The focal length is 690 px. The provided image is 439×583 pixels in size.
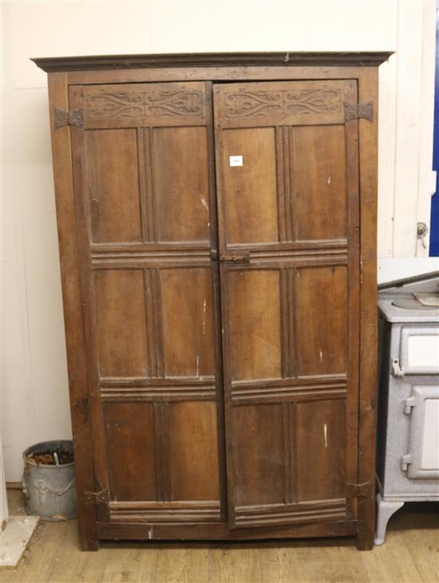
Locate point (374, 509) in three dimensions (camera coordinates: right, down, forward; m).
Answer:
(0.64, 0.90, 2.86)

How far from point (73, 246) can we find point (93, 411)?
2.16ft

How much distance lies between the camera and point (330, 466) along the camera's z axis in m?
2.75

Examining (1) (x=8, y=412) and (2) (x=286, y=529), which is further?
(1) (x=8, y=412)

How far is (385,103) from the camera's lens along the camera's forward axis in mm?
3039

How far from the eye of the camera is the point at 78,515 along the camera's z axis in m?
2.80

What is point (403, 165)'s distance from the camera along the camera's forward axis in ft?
10.1

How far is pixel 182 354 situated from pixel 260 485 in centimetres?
62

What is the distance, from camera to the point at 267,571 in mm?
2695

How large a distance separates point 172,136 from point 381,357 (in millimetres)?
1267

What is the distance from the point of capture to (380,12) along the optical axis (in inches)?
117

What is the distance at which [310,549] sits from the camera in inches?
111

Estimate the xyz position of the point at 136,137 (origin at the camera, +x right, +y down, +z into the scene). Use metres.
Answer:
(-0.30, -0.56, 2.52)

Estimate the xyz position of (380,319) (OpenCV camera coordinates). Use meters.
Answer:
(0.70, 0.12, 2.98)

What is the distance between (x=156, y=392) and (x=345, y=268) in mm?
874

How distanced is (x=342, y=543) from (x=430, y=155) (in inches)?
68.0

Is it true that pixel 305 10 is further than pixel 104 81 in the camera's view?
Yes

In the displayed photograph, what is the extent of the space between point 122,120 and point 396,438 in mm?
1646

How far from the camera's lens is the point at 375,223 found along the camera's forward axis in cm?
257

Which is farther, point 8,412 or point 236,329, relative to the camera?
point 8,412

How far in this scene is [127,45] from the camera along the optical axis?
3.03 metres
